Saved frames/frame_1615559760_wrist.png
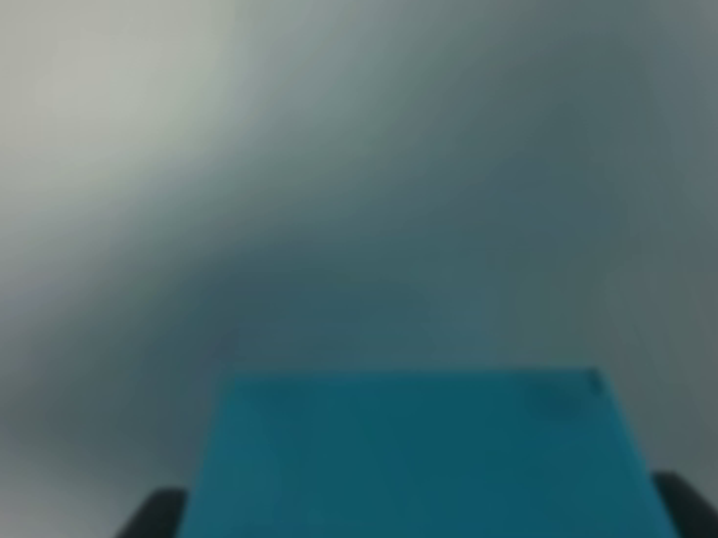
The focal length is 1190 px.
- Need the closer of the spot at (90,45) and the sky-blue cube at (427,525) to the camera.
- The sky-blue cube at (427,525) sits closer.
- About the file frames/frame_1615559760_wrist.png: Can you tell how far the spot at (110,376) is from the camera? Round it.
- Roughly 15 cm.
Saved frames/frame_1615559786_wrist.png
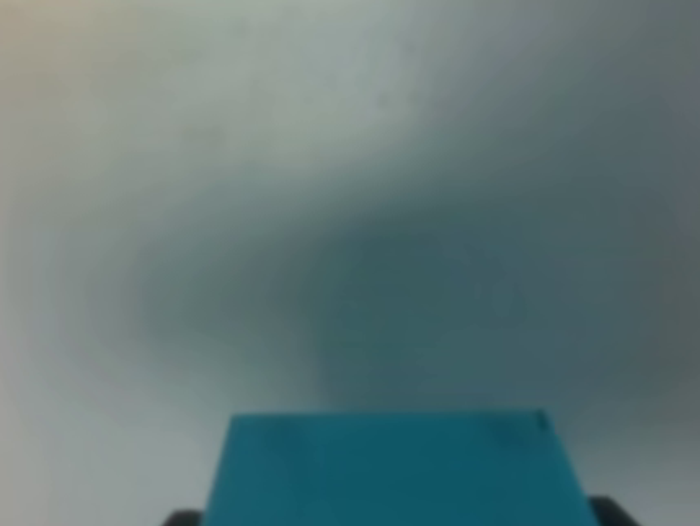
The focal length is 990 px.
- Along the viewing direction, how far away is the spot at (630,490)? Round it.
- Depth: 16 cm.
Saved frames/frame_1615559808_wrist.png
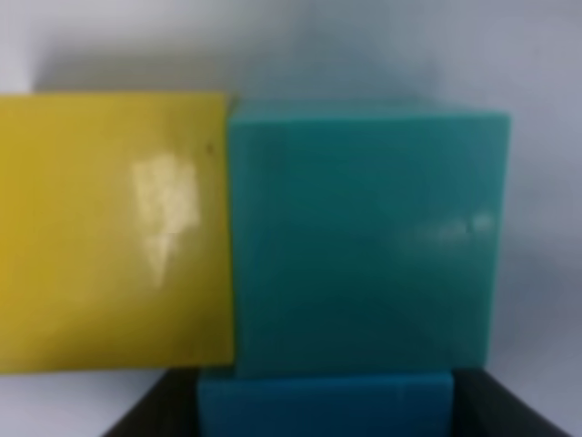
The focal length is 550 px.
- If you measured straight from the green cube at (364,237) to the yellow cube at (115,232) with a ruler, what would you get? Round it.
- ~4 cm
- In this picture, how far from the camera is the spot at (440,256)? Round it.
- 8 cm or so.
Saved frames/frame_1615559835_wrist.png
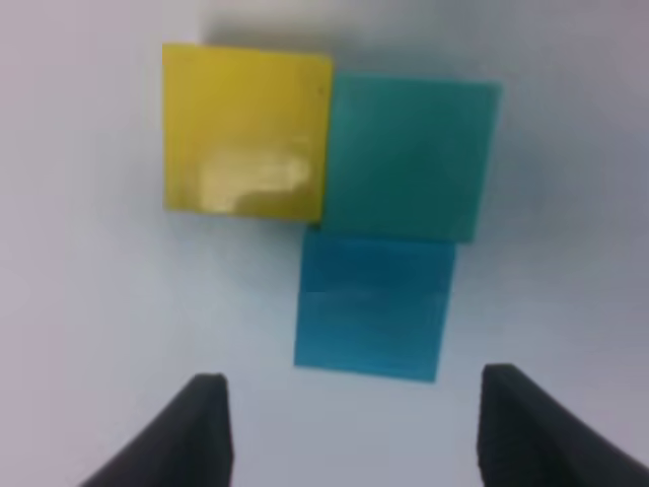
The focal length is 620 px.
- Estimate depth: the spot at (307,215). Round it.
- Roughly 15 cm from the viewpoint.
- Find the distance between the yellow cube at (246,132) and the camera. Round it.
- I'd estimate 15 cm.
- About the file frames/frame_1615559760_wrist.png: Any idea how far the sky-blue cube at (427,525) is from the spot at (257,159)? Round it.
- Best guess: 5 cm.
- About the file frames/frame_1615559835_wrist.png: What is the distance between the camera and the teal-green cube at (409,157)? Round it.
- It's roughly 15 cm from the lens.
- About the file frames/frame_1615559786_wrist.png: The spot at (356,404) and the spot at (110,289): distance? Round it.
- It's about 5 cm.
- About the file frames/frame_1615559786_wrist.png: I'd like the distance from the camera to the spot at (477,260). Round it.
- That's 16 cm.
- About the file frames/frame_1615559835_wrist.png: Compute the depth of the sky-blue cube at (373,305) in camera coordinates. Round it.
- That's 16 cm.
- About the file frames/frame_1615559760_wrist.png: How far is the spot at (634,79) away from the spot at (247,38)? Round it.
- It's about 4 cm.
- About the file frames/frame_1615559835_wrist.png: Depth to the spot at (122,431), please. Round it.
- It's 10 cm away.
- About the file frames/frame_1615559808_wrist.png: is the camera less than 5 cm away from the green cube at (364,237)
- no
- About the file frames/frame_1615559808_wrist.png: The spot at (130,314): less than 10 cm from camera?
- yes
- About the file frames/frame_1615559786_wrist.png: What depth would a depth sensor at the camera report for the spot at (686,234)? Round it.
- Maybe 15 cm.
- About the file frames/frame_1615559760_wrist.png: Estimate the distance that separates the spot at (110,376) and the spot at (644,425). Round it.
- That's roughly 7 cm.
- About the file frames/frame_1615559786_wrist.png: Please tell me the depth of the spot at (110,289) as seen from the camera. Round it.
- 17 cm.
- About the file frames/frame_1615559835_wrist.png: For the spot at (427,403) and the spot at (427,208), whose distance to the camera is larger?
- The spot at (427,403), I'd say.
